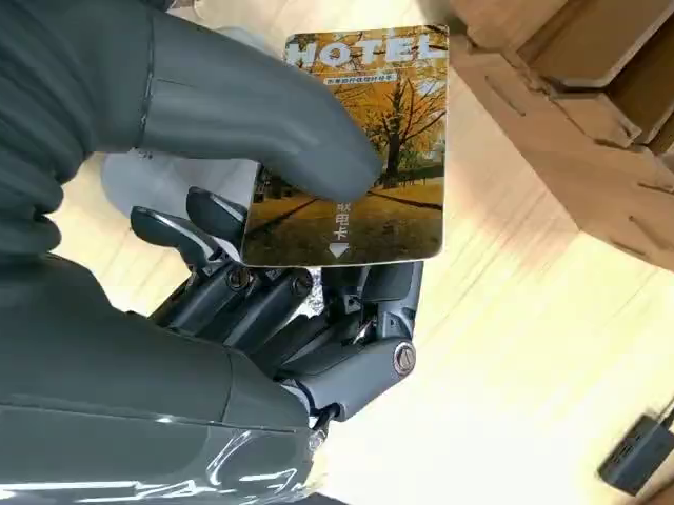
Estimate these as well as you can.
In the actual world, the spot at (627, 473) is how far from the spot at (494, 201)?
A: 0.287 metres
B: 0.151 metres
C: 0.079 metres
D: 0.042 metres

A

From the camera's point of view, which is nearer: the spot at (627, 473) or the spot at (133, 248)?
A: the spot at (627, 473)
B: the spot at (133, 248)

B

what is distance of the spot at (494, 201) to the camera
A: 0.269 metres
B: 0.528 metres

A

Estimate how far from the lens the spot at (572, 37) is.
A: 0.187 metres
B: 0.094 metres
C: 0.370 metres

A

